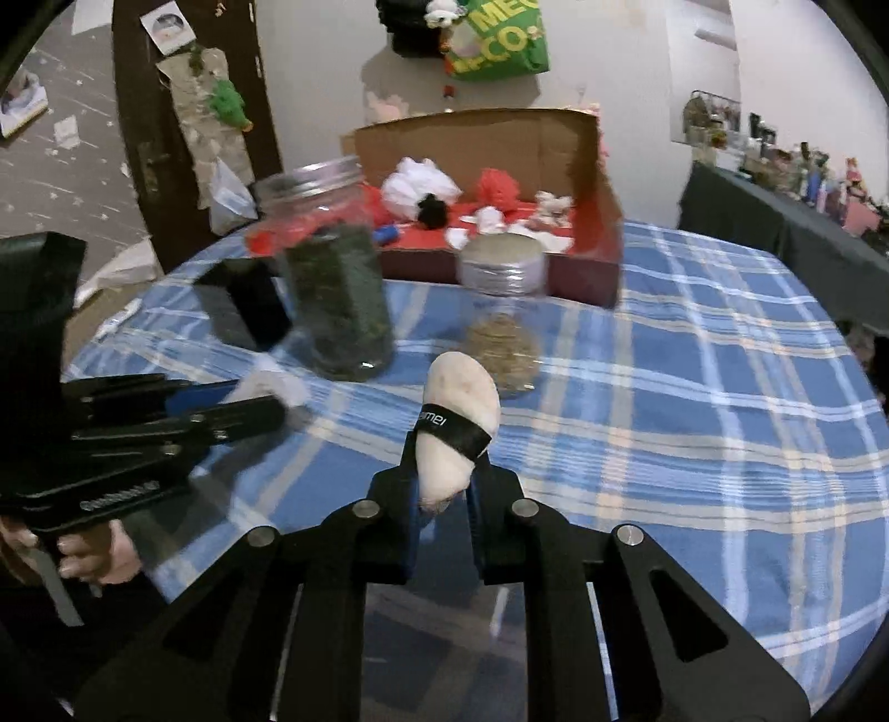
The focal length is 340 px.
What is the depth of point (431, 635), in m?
0.093
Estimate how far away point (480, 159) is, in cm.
42.1
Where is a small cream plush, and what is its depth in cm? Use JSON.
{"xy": [458, 384], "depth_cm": 10.4}
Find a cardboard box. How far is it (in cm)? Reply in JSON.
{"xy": [548, 149], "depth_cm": 37.9}
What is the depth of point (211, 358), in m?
0.241
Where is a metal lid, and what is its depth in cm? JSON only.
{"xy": [498, 264], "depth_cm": 13.9}
